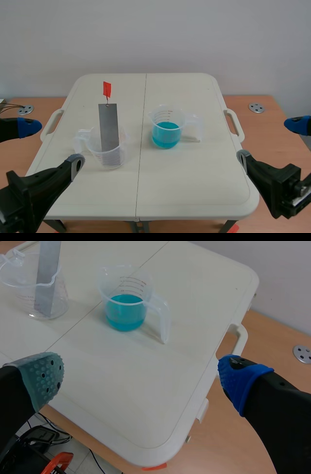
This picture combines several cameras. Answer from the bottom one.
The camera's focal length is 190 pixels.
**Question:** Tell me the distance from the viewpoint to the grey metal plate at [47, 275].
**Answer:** around 33.5 centimeters

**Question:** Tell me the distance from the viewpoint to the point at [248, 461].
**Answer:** around 47.5 centimeters

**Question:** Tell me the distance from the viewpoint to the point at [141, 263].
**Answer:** around 46.3 centimeters

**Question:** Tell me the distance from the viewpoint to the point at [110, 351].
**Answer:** around 33.7 centimeters

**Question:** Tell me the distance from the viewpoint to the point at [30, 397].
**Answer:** around 8.8 centimeters

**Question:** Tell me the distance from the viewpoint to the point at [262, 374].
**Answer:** around 8.4 centimeters

